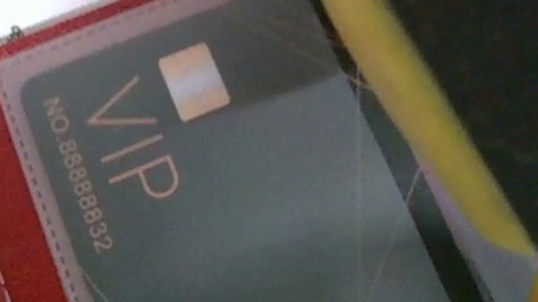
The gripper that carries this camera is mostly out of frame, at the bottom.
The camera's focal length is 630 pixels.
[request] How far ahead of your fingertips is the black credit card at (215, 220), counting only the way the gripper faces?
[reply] 0.8 cm
